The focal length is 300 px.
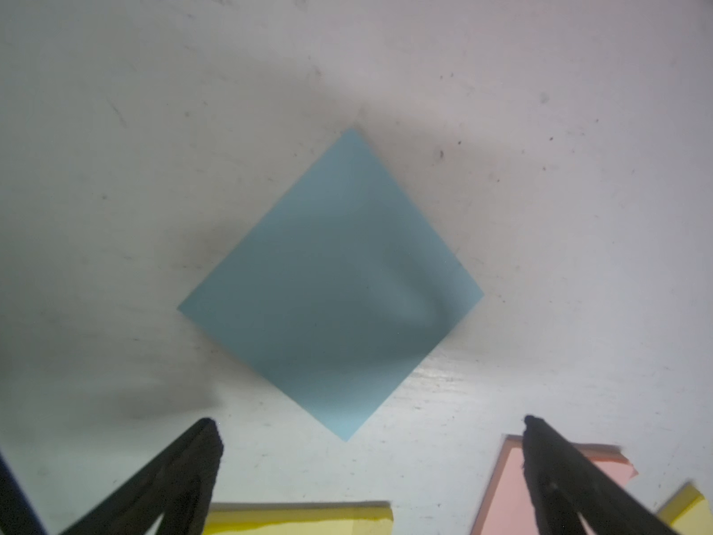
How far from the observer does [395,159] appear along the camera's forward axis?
0.102 meters

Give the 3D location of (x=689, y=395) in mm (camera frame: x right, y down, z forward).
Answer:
(179, 64, 149)

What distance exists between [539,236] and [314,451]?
0.398 ft

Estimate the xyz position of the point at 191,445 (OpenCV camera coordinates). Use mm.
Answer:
(-42, 43, 81)

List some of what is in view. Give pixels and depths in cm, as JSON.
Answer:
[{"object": "light blue note", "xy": [329, 287], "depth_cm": 10.9}]

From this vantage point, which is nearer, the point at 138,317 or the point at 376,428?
the point at 138,317

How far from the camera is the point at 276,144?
97 mm

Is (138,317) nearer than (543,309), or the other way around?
(138,317)

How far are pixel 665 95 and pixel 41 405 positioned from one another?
9.81 inches

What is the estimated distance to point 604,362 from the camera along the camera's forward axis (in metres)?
0.135

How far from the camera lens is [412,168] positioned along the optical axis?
0.341 feet

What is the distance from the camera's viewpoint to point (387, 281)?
4.39 inches

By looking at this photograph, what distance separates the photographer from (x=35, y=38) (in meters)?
0.084

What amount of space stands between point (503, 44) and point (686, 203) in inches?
4.29

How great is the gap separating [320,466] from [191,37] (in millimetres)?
145

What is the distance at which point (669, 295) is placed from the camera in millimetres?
132

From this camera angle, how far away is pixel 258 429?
11.7cm

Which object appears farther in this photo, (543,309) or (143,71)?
(543,309)
